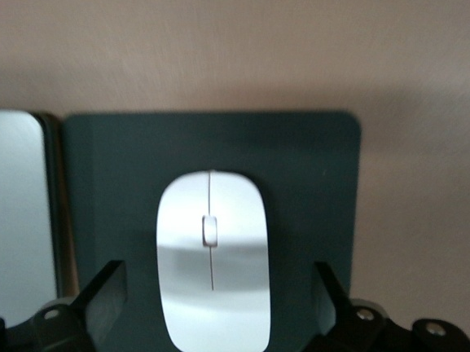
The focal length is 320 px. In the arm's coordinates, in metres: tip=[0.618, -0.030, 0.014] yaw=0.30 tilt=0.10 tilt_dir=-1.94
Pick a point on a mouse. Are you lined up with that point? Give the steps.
Mouse: at (212, 223)
Spot straight below the gripper: (219, 278)
Gap right in the picture: about -0.002 m
Gap up in the picture: about 0.030 m
Picture right, in the arm's axes = (cos(yaw), sin(yaw)) = (cos(0.30), sin(0.30)) = (0.955, 0.296)
Picture up, in the arm's axes = (-sin(yaw), cos(yaw)) = (-0.296, 0.955)
Move = gap right * picture right + gap up * picture up = -0.002 * (0.955, 0.296) + 0.030 * (-0.296, 0.955) = (-0.011, 0.028) m
Goal = tip + move = (0.618, -0.030) + (-0.011, 0.028) = (0.607, -0.002) m
Length of the move = sqrt((-0.011)^2 + 0.028^2) = 0.030 m
Lined up (within 0.02 m)? 0.030 >= 0.02, so no
